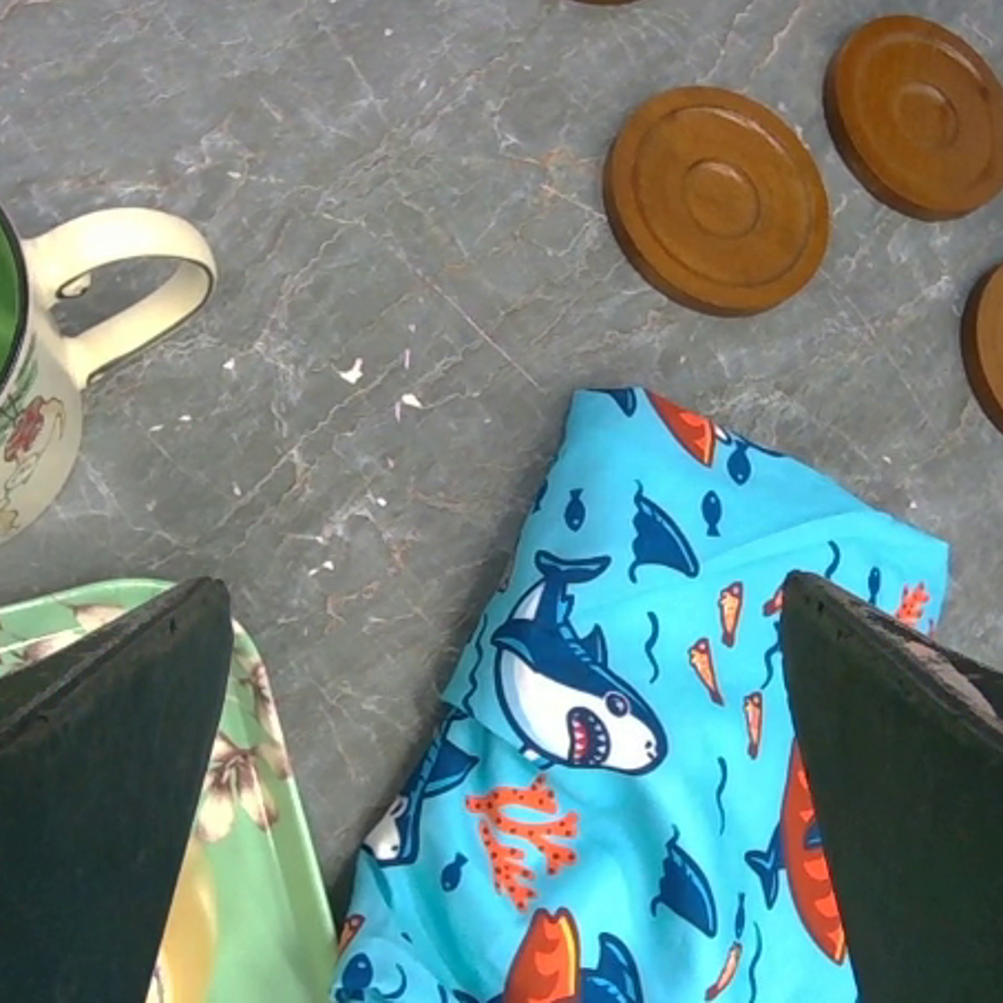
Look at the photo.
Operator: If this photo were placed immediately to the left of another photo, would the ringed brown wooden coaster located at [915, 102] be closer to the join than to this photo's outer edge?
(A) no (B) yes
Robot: B
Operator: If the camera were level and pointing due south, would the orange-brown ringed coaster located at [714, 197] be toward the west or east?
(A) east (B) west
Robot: B
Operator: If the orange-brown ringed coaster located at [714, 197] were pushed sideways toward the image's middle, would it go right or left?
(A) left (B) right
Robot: A
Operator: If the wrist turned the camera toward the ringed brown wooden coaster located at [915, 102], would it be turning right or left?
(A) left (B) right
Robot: B
